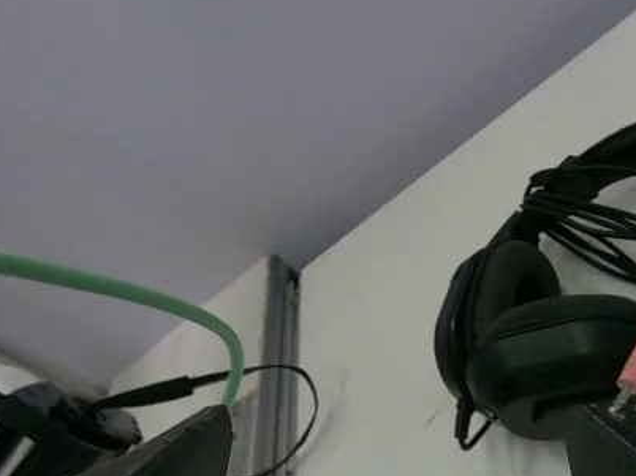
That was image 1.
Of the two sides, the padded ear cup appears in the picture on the right.
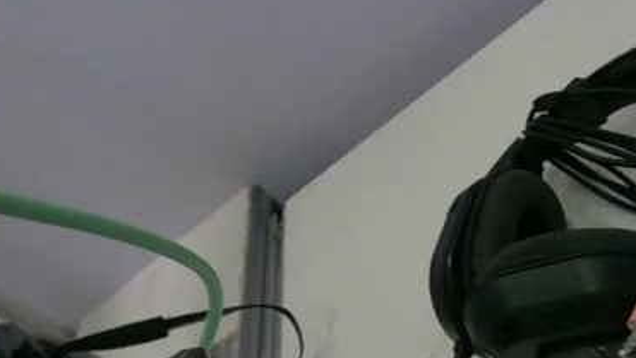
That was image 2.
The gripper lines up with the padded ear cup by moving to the right.
